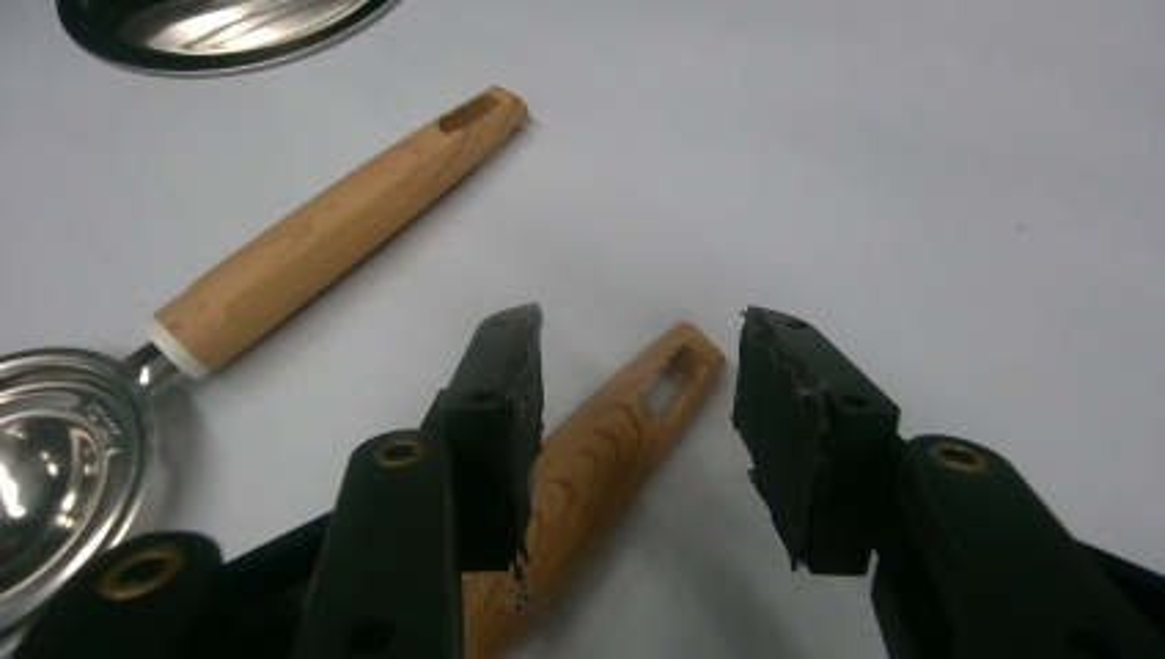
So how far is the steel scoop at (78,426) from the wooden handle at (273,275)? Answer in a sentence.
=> Going straight from the steel scoop at (78,426) to the wooden handle at (273,275) covers 56 mm.
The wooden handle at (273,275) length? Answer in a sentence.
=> The longest side of the wooden handle at (273,275) is approximately 121 mm.
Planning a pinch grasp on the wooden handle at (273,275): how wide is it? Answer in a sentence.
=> The real width of the wooden handle at (273,275) is roughly 20 mm.
